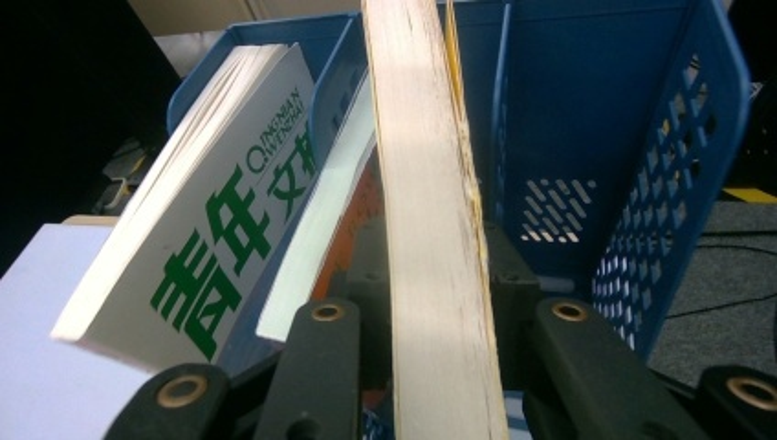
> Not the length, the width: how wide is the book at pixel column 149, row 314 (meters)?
0.080 m
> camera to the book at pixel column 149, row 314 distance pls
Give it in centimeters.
17.0 cm
